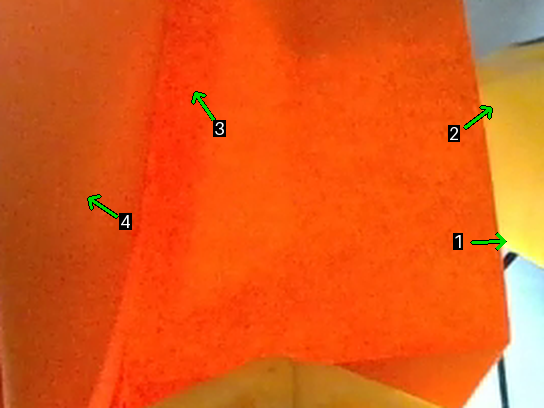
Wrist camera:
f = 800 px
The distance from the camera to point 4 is 10.3 cm.
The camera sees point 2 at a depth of 11.9 cm.
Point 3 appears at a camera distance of 11.4 cm.
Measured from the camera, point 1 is 12.4 cm away.
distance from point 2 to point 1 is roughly 2.1 cm
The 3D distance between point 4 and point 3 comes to 2.3 cm.
